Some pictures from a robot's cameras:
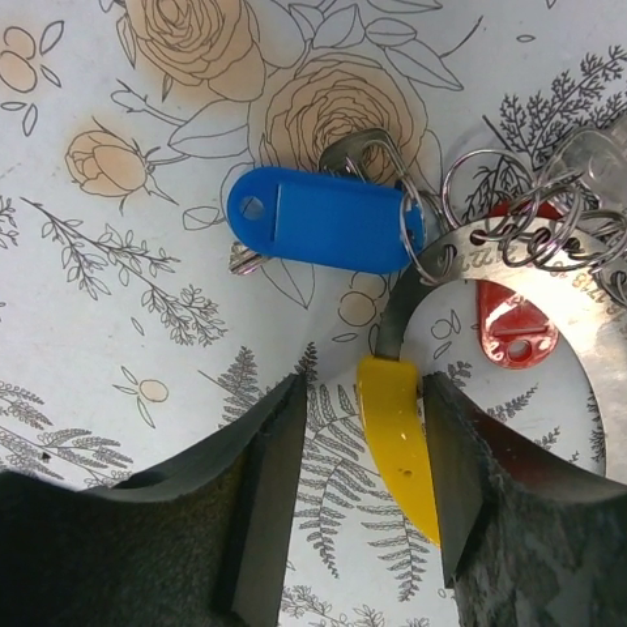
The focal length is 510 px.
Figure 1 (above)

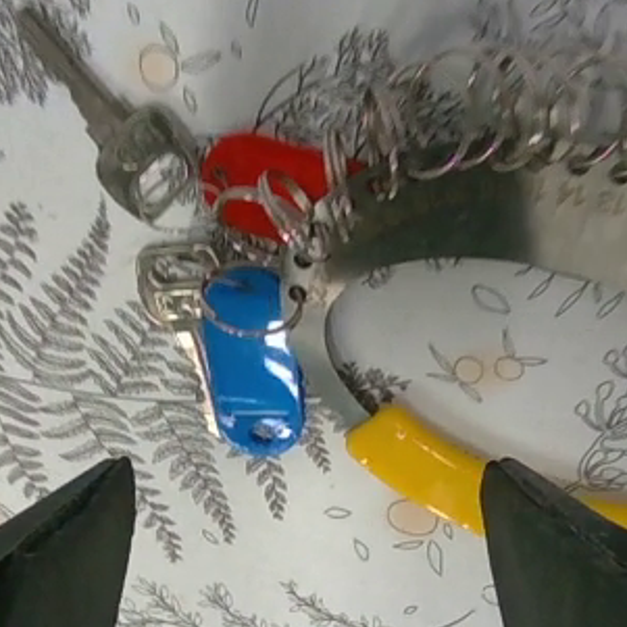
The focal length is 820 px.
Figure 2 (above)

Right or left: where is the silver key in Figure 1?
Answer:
Right
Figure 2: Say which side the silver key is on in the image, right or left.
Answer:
Left
